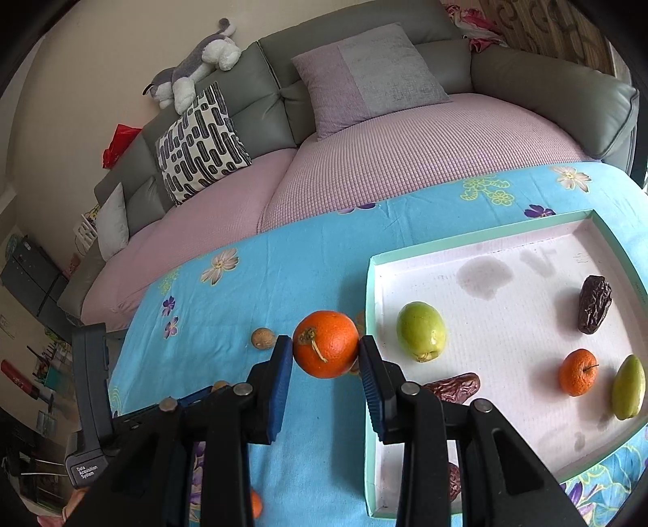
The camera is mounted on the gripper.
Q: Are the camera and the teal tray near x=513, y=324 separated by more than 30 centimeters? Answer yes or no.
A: No.
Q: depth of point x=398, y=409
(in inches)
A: Approximately 2.8 inches.
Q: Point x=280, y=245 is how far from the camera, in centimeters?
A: Approximately 36.9 centimeters.
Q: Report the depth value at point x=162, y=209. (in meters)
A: Approximately 1.084 meters.
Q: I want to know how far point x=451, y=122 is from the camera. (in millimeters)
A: Approximately 403 millimeters.
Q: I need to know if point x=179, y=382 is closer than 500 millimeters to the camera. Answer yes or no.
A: Yes.
